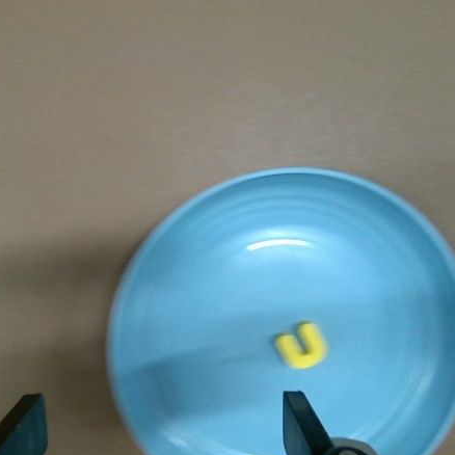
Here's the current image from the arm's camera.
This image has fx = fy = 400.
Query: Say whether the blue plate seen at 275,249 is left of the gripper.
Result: nope
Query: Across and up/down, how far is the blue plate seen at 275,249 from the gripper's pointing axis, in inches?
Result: The gripper should go 2.4 inches to the right and 2.1 inches up.
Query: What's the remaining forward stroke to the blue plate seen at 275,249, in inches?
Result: I'd say 2.9 inches.
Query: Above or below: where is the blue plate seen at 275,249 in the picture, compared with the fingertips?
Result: In the picture, the blue plate seen at 275,249 is above the fingertips.
